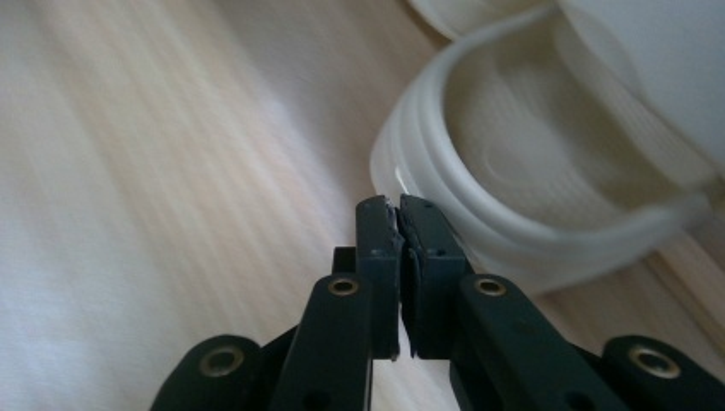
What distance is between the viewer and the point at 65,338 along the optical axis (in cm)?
12.5

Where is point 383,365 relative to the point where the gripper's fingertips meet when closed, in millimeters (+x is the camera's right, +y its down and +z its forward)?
(-1, 52, 24)

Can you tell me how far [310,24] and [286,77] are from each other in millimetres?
34

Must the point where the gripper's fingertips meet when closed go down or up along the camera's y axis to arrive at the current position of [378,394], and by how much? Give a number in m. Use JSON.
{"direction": "down", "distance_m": 0.061}

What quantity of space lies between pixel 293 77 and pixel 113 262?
0.348 ft

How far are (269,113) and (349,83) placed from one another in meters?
0.041

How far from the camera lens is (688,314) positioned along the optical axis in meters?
0.158

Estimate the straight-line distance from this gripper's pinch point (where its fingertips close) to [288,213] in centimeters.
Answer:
5.4

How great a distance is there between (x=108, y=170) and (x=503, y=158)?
0.166 m

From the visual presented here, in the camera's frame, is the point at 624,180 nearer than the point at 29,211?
No

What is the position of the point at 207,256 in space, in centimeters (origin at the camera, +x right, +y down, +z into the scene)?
(-5.8, 1.9, 14.1)

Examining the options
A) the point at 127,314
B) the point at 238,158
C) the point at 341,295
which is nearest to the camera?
the point at 341,295

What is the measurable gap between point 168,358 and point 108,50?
0.441 ft

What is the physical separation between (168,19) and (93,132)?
0.212ft

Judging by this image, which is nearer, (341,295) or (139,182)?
(341,295)

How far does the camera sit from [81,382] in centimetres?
12.2

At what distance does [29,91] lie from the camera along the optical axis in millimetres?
152

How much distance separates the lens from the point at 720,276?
159mm

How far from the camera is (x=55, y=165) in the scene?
5.66 inches

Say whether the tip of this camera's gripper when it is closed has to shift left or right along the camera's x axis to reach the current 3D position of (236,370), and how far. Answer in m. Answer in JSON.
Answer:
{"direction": "left", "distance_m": 0.027}

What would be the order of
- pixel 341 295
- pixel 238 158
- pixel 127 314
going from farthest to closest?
pixel 238 158 → pixel 127 314 → pixel 341 295

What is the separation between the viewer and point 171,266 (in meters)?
0.138

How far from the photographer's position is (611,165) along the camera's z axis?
0.168 metres

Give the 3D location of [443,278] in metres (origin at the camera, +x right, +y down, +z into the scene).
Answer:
(0.017, 0.015, 0.075)

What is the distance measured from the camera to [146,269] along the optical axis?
136 mm

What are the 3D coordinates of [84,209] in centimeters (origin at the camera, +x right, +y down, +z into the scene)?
(-10.5, 0.2, 14.0)

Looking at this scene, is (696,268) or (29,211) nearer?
(29,211)
